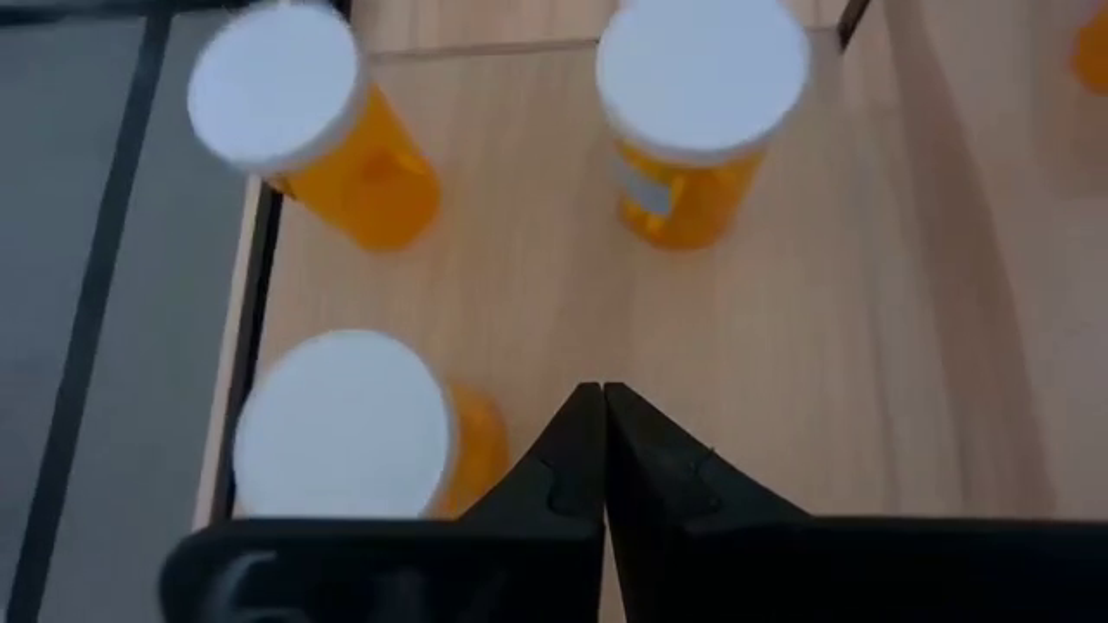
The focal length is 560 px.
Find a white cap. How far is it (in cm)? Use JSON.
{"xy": [343, 435], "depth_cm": 10.7}
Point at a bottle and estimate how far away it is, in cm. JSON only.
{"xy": [289, 111], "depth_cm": 12.9}
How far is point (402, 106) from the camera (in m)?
0.20
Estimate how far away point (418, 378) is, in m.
0.11
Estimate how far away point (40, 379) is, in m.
1.26
